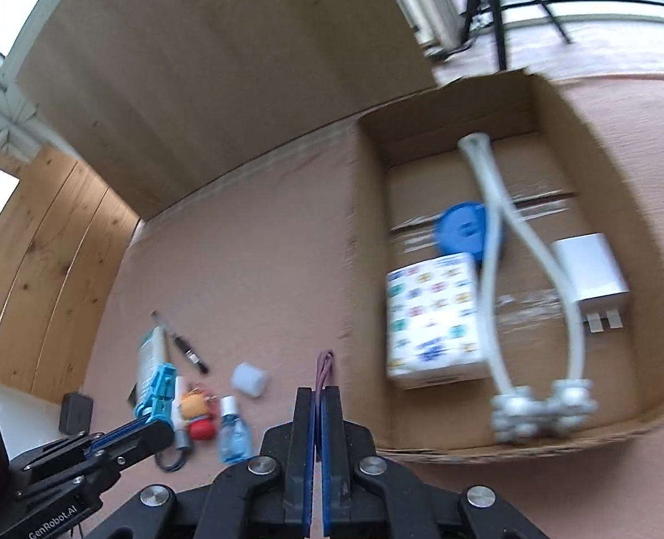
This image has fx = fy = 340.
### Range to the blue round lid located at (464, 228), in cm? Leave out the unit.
22.3

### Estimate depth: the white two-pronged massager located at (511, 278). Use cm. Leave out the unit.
20.2

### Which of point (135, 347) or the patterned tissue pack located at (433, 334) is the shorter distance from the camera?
patterned tissue pack located at (433, 334)

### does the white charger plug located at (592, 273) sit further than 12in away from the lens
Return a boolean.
False

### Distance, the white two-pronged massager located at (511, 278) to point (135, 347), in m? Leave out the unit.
0.429

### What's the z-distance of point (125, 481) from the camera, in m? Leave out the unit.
0.284

